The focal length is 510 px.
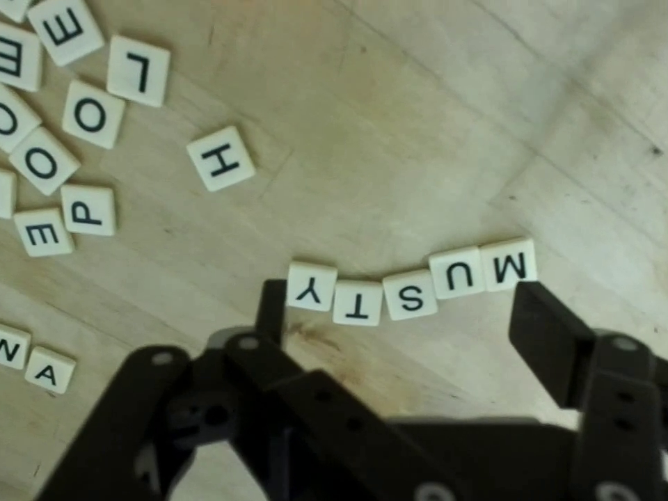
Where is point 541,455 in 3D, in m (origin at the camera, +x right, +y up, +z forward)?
(0.035, -0.035, 0.089)

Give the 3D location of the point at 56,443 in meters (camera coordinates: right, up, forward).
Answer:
(-0.137, -0.096, 0.245)

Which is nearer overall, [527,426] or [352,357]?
[527,426]

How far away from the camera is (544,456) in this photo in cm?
8.9

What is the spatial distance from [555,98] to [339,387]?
0.421ft

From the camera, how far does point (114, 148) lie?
0.181 meters

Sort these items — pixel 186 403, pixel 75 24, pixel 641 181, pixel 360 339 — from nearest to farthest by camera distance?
pixel 186 403 → pixel 75 24 → pixel 641 181 → pixel 360 339

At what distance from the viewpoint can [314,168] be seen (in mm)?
183

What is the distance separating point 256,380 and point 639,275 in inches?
6.41

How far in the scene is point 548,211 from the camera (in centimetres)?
18.9

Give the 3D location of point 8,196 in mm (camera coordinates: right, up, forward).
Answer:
(-122, 20, 184)

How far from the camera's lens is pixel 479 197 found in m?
0.187

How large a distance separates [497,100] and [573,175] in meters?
0.039

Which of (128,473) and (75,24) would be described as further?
(75,24)

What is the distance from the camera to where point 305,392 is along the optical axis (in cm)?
9.4

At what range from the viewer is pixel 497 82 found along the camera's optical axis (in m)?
0.170

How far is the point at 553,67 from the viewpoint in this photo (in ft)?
0.550

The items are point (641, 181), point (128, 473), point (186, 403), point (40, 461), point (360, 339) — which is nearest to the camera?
point (128, 473)

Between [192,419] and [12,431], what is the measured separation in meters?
0.189

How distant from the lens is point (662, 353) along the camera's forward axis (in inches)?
8.44

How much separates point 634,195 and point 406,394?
118 mm

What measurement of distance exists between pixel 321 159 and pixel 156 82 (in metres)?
0.061
